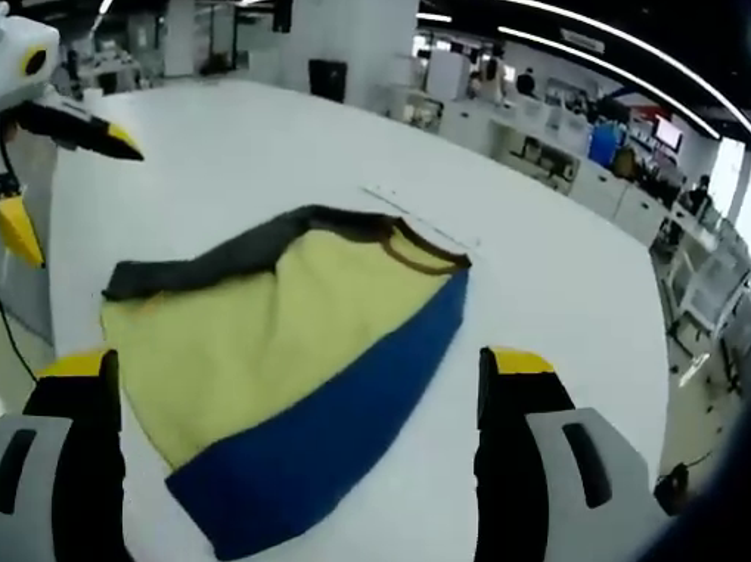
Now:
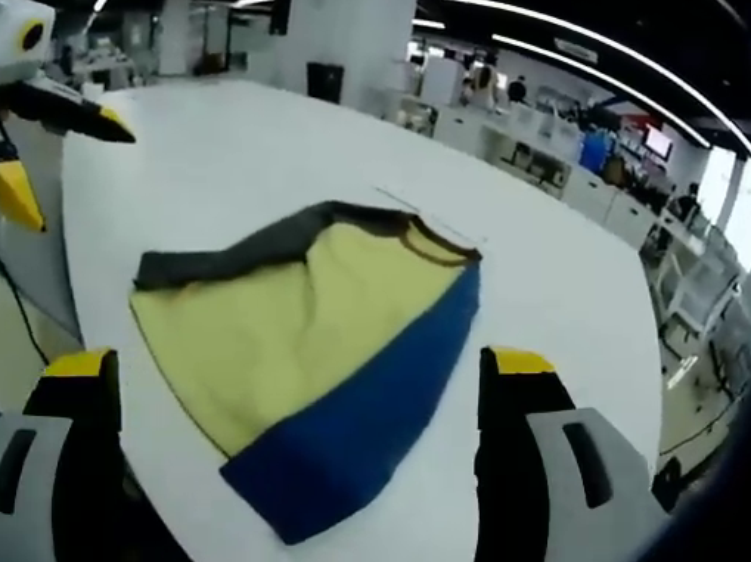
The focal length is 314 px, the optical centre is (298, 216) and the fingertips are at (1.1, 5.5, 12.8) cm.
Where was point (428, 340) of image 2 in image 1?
[403, 352]
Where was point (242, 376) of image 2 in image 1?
[197, 389]
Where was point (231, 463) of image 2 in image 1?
[176, 475]
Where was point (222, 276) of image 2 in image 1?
[188, 287]
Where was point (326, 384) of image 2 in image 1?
[285, 398]
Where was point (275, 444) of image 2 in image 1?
[222, 459]
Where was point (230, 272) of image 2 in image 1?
[196, 282]
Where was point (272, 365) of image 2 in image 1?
[228, 378]
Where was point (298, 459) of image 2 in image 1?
[246, 474]
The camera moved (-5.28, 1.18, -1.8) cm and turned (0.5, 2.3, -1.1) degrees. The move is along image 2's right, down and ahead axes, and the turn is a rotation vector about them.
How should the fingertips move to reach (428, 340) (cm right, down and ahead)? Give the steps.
Same point in image 1: (403, 352)
Lens distortion: too large to triangulate
Depth by eye: about 28.2 cm
Right of the camera: about 13.2 cm
Down from the camera: about 12.6 cm
Offset = (right, down, depth) - fingertips = (13.2, 12.6, 28.2) - (1.1, 5.5, 12.8) = (12.1, 7.1, 15.4) cm
Is that point where the fingertips would close? no
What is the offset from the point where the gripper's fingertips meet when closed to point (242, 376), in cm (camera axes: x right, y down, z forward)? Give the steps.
Same point in image 1: (197, 389)
Lens distortion: too large to triangulate
Depth by eye: about 24.7 cm
Right of the camera: about -4.9 cm
Down from the camera: about 14.1 cm
Offset = (right, down, depth) - fingertips = (-4.9, 14.1, 24.7) - (1.1, 5.5, 12.8) = (-6.0, 8.6, 11.9) cm
Is that point where the fingertips would close? no
